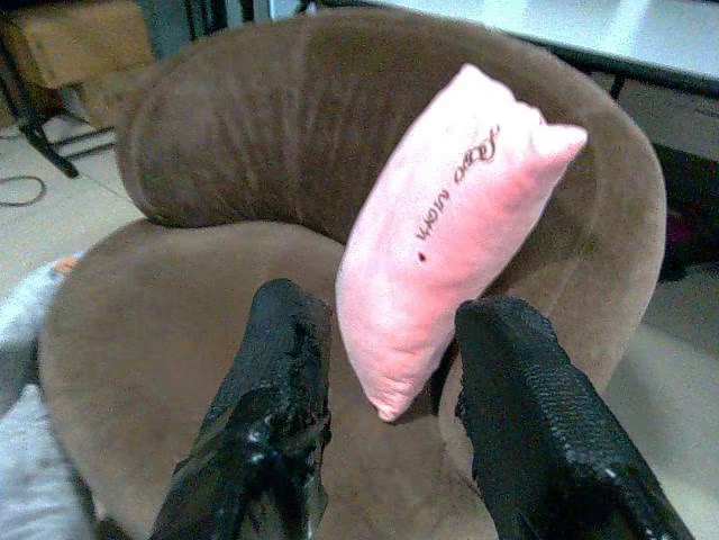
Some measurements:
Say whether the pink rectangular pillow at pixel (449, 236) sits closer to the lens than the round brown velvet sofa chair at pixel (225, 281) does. yes
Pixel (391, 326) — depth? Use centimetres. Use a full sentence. The depth of pixel (391, 326) is 51.1 centimetres.
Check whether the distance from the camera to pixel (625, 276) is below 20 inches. yes
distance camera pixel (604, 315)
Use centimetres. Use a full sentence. Seen from the camera, pixel (604, 315) lies at a depth of 41.0 centimetres.
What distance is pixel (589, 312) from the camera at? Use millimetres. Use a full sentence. Measured from the camera, pixel (589, 312) is 415 millimetres away.
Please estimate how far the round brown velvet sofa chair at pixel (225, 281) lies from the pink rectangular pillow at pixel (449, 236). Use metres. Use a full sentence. The pink rectangular pillow at pixel (449, 236) lies at a distance from the round brown velvet sofa chair at pixel (225, 281) of about 0.410 metres.
